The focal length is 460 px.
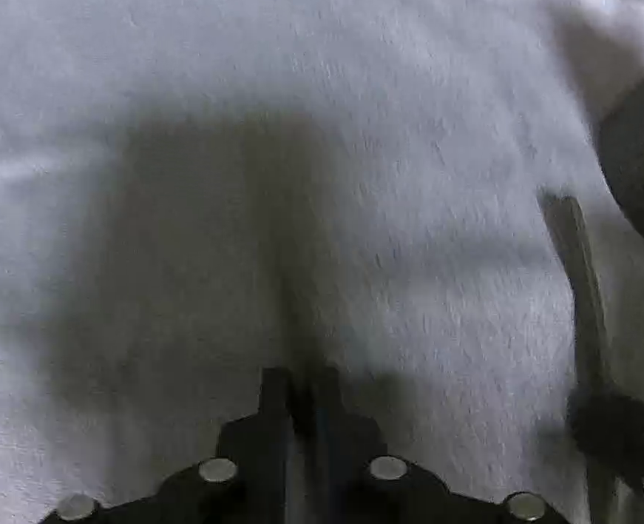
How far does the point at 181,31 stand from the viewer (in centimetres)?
16.1

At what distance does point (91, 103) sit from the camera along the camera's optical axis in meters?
0.15

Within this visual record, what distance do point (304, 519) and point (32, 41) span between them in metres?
0.21

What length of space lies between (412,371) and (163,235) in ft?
0.29

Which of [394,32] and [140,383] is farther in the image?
[394,32]

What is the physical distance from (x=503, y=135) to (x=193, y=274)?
128mm

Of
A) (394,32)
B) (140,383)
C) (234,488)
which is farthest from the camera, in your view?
(394,32)

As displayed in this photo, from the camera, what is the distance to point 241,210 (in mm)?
144

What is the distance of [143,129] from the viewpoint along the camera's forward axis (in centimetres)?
14.7

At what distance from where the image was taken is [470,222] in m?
0.15

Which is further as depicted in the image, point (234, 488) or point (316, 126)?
point (316, 126)

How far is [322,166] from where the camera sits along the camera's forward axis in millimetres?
151

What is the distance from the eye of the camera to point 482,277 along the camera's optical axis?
0.15 metres

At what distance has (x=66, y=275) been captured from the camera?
13.0 centimetres

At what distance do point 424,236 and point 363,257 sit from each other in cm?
2.3

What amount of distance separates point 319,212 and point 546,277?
0.283ft

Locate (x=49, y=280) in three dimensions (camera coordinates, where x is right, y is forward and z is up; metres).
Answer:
(-0.088, 0.129, -0.006)

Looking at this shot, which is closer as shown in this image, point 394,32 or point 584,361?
point 584,361

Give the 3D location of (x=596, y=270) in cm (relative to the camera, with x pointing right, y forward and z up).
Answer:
(10.9, 15.7, -0.3)

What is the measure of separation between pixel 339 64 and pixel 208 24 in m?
0.06

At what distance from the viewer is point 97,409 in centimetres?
12.1

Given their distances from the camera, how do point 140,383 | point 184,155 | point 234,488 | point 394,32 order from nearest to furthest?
point 234,488, point 140,383, point 184,155, point 394,32

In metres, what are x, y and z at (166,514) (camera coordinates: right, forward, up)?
(-0.026, 0.067, -0.044)
